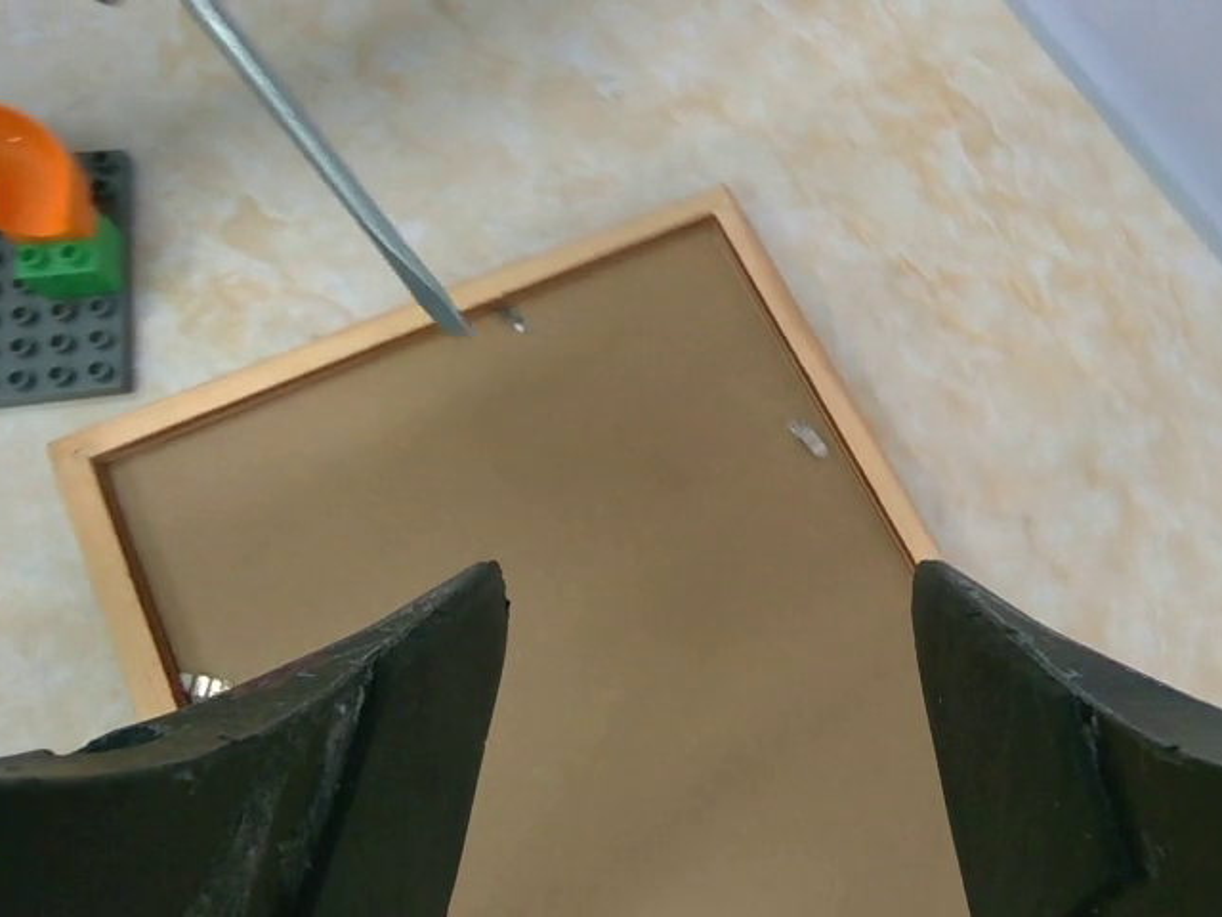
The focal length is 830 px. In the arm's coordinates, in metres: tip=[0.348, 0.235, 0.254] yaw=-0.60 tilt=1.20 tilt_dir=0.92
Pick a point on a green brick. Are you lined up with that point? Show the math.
Green brick: at (65, 268)
Going straight down, the gripper lands at: (649, 677)
Offset right in the image ≈ -0.267 m
Offset up in the image ≈ 0.170 m
Image right, in the arm's axes = (cos(yaw), sin(yaw)) = (cos(-0.60), sin(-0.60)) = (0.825, -0.565)
Image up, in the arm's axes = (-sin(yaw), cos(yaw)) = (0.565, 0.825)
Move = offset right × image right + offset up × image up = -0.267 × (0.825, -0.565) + 0.170 × (0.565, 0.825) = (-0.124, 0.291) m
Target = tip + move = (0.348, 0.235) + (-0.124, 0.291) = (0.224, 0.526) m
Distance to move = √((-0.124)² + 0.291²) = 0.316 m
Lined up (within 0.02 m)? 0.316 ≥ 0.02, so no
